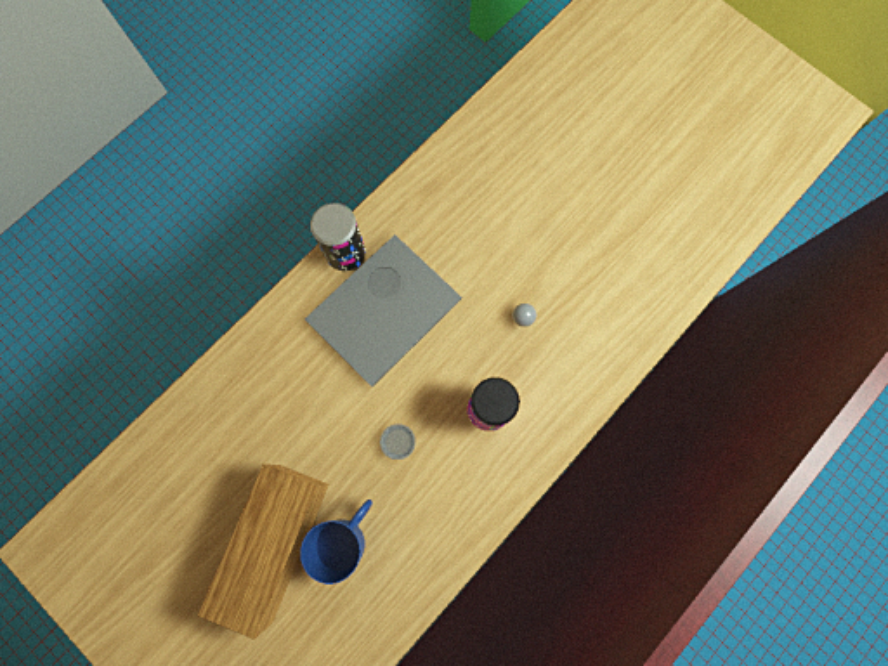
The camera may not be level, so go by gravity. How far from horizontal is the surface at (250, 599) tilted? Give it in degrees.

0

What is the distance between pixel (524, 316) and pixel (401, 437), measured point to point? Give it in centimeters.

26.4

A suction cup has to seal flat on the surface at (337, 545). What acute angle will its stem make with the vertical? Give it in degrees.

0

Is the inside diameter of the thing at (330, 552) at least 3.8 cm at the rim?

Yes

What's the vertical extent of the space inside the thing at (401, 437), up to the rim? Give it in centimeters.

1.0

